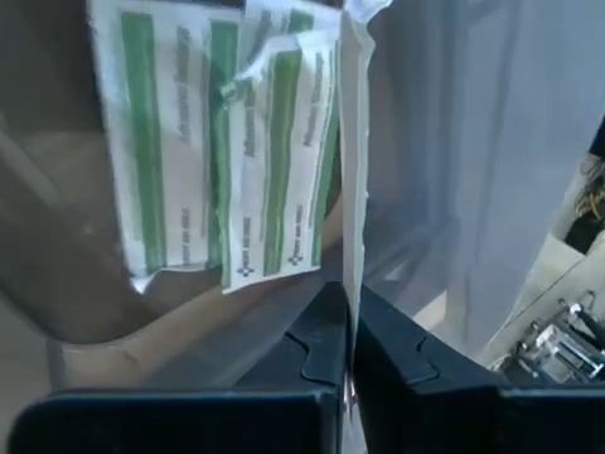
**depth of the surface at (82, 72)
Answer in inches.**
3.9

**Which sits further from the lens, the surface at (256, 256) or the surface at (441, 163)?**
surface at (441, 163)

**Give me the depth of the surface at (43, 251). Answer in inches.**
4.7

